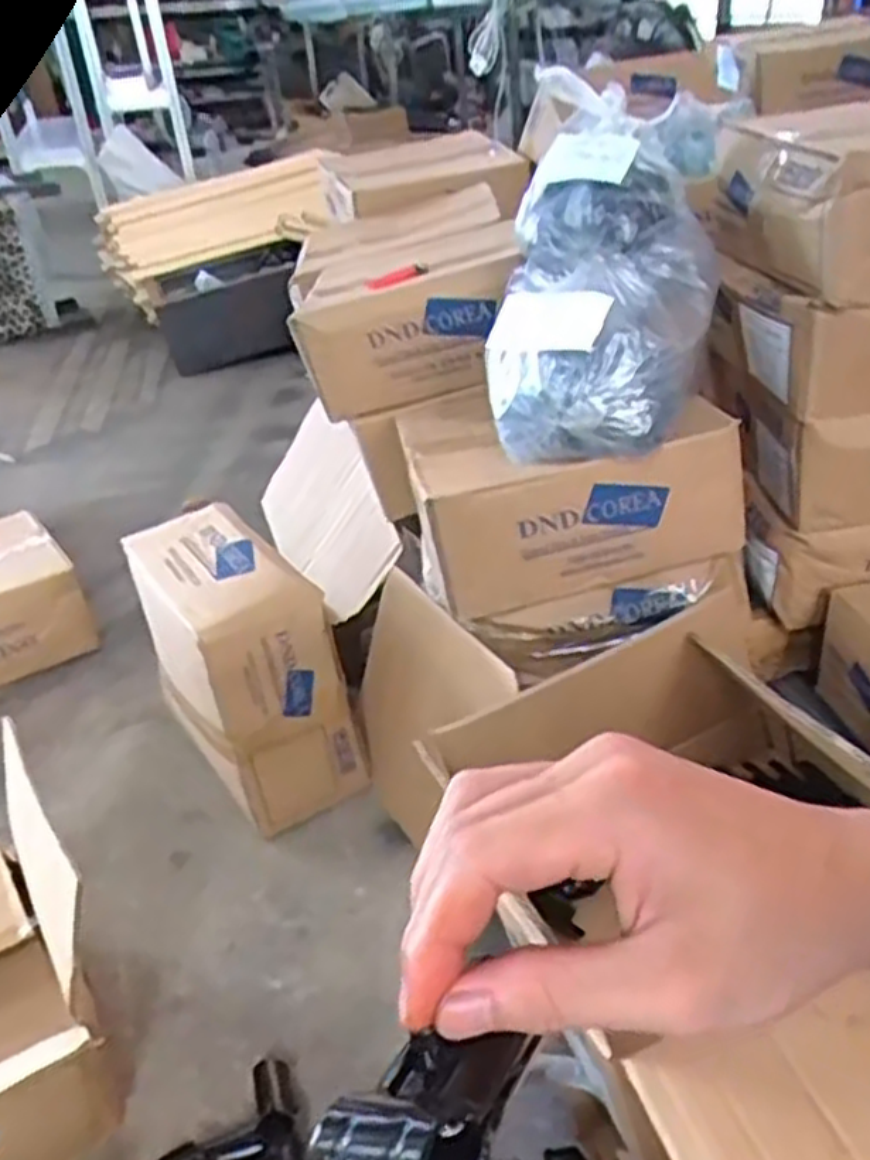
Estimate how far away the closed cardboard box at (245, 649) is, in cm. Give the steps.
Edges: (203, 505), (290, 828)
True size ≈ 40.8 cm
Size in pixels = √((290 - 203)² + (828 - 505)²) = 335 px
Focal length ≈ 960 px
Depth = focal length · true size / size in pixels = 960 · 40.8 / 335 = 116.9 cm
